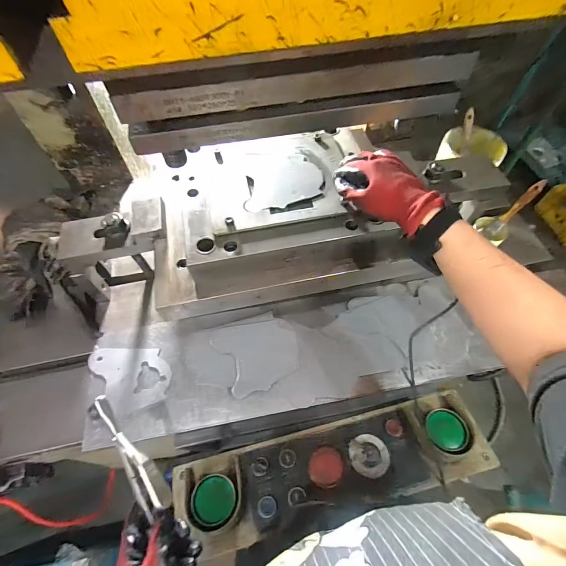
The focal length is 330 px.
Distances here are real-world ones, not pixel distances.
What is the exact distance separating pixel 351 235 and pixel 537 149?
2.281 m

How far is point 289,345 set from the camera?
589mm

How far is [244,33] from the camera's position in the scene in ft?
0.522

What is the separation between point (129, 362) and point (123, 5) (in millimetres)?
561

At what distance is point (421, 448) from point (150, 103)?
656 mm

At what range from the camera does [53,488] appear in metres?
1.204

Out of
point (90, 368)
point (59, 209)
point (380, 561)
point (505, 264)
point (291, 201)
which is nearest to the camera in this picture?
point (380, 561)

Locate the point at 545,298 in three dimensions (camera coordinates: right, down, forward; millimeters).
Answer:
(252, 15, 314)

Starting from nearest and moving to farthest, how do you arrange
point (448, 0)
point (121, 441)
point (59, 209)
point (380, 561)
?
point (448, 0) < point (380, 561) < point (121, 441) < point (59, 209)

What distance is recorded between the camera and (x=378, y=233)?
496 millimetres

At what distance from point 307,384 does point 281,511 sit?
20.3cm

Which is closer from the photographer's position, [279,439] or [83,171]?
[279,439]

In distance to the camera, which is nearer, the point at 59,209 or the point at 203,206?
the point at 203,206

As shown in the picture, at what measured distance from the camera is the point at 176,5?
0.472 feet

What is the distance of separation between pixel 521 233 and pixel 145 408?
0.896 metres

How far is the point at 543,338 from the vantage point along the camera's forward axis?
306 mm

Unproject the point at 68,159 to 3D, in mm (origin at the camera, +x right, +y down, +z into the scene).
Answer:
(-504, -291, 770)

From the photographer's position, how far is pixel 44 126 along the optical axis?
697mm

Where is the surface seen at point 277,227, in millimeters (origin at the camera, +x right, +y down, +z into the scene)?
(-8, -86, 504)

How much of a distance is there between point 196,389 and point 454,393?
1.620 ft

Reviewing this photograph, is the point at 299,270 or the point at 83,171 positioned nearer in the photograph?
the point at 299,270

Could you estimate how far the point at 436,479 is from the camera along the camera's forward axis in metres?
0.555

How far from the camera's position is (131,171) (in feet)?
2.734
